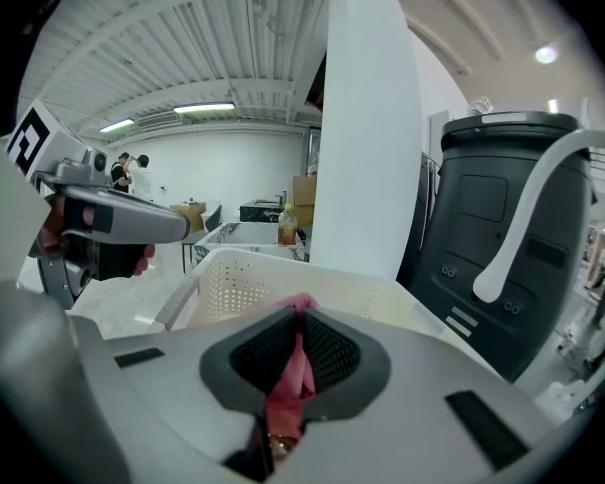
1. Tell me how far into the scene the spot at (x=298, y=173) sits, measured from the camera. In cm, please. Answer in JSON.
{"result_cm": 348.5}
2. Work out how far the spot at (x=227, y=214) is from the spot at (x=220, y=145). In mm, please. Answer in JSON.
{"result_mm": 1739}
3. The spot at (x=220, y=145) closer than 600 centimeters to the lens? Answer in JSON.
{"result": true}
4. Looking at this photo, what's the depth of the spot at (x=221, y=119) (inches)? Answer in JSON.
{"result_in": 108.6}
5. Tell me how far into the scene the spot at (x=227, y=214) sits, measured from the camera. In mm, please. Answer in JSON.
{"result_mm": 3528}
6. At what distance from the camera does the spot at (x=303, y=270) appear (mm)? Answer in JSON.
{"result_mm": 269}
